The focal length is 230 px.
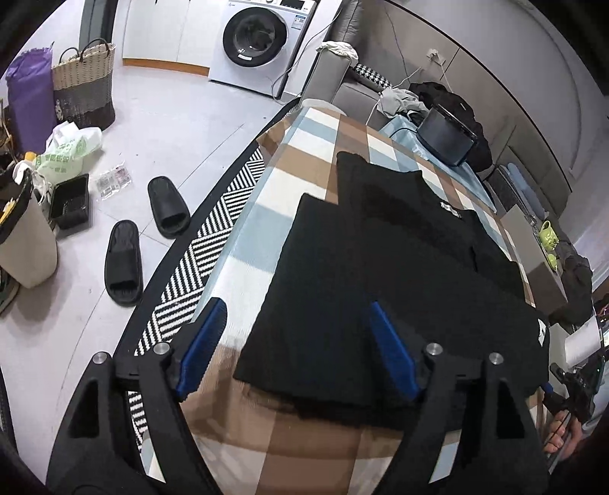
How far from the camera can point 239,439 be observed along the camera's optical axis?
11.4 cm

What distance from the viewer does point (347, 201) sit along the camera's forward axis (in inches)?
10.99

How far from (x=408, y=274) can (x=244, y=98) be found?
1.999 m

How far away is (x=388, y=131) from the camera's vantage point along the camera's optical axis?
1359mm

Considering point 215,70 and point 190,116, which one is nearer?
point 190,116

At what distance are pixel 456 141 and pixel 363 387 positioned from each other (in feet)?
4.090

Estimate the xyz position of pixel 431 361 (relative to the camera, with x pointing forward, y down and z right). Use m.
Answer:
(0.064, 0.041, 0.047)

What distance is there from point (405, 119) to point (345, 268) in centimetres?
156.5

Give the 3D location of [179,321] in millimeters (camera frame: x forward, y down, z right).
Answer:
(618, 240, -349)

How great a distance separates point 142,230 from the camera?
0.764 metres

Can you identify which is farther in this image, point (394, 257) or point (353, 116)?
point (353, 116)

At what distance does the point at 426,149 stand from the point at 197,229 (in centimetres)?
115.8

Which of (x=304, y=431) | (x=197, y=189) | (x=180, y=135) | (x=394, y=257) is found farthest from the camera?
(x=180, y=135)

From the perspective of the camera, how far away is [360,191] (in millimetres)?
295

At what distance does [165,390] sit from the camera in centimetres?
5.2

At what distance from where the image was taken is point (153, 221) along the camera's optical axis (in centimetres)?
80.6

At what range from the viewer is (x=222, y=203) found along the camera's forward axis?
957 millimetres

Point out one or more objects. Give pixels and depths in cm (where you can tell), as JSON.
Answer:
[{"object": "sofa", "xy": [343, 76], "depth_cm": 134.0}, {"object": "washing machine", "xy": [263, 38]}, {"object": "woven basket", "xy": [86, 80]}, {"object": "striped rug", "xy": [213, 236], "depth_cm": 84.6}, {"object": "black garment", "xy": [385, 274], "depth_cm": 20.7}]
